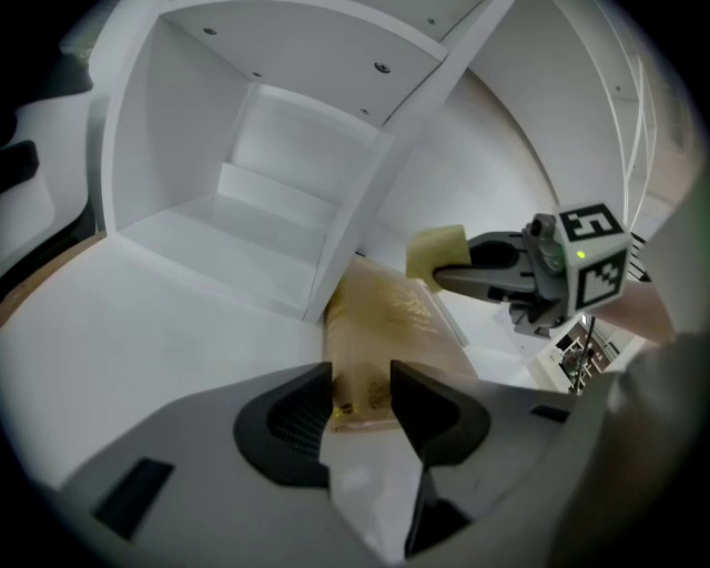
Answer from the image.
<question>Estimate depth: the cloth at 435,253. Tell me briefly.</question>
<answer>Relative to the camera, the cloth at 435,253 sits at a depth of 16.4cm.</answer>
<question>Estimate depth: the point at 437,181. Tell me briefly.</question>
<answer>Relative to the camera, the point at 437,181 sits at a depth of 33.0cm.</answer>
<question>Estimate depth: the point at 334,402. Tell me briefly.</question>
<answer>Relative to the camera, the point at 334,402 sits at a depth of 10.9cm.</answer>
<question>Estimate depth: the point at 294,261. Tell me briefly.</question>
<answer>Relative to the camera, the point at 294,261 sits at a depth of 22.5cm.</answer>
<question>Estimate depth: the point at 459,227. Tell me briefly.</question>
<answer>Relative to the camera, the point at 459,227 sits at a depth of 14.0cm.</answer>
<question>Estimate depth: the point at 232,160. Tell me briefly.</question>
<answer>Relative to the camera, the point at 232,160 sits at a depth of 25.9cm.</answer>
